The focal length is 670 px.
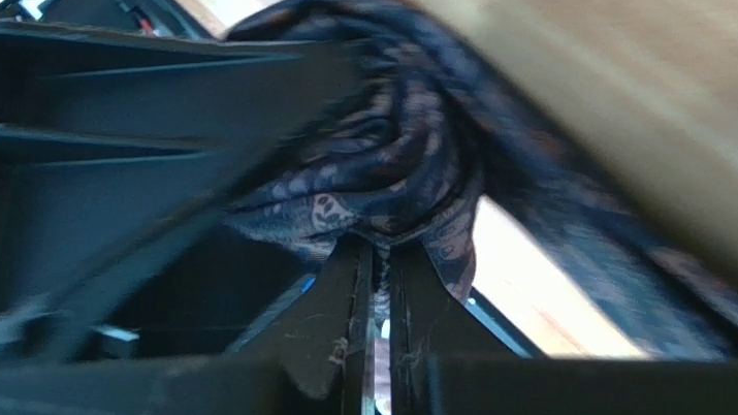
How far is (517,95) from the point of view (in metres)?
0.120

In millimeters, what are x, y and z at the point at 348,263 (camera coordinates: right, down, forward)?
(-4, 10, 119)

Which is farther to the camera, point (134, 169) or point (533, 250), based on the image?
point (533, 250)

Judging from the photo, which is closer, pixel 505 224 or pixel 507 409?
pixel 507 409

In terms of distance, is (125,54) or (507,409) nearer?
(507,409)

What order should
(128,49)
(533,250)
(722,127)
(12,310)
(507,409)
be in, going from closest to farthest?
(507,409) → (722,127) → (12,310) → (128,49) → (533,250)

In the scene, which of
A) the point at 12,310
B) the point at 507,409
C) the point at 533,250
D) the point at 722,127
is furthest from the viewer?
the point at 533,250

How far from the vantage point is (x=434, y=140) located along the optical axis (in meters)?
0.130

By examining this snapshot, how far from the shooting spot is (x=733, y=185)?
8.7 centimetres

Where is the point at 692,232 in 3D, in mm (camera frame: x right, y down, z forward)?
(52, 4, 106)

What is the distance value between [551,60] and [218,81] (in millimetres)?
70

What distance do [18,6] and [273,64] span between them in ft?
1.487

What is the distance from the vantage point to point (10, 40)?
0.142m

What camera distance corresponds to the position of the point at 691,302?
11.2 centimetres

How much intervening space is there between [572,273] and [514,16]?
0.231 ft

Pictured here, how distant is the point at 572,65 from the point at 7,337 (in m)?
0.105

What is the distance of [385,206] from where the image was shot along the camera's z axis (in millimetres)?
127

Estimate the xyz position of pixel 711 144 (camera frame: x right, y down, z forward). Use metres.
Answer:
(0.044, -0.008, 0.084)

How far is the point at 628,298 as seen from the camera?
5.08 inches

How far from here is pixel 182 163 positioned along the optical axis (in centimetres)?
13.2

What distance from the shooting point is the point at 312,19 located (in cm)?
14.3

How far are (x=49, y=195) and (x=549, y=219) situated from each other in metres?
0.101

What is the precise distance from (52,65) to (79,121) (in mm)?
17
